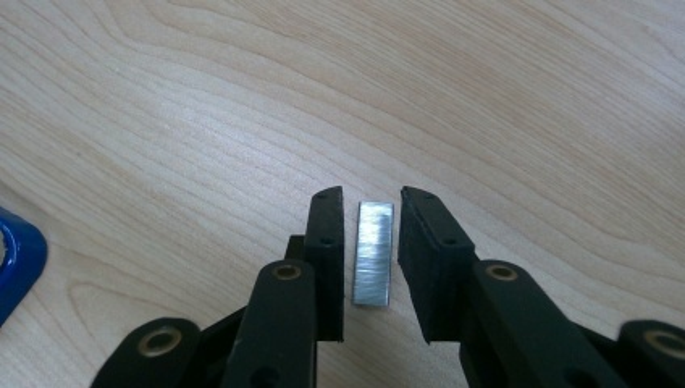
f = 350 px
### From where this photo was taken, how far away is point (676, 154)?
approx. 13.8 cm

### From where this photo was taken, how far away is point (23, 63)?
approx. 15.0 cm

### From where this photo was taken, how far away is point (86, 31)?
approx. 15.4 cm

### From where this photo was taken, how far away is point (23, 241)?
approx. 12.2 cm

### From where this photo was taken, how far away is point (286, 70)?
approx. 14.9 cm

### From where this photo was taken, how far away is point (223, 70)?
approx. 14.9 cm

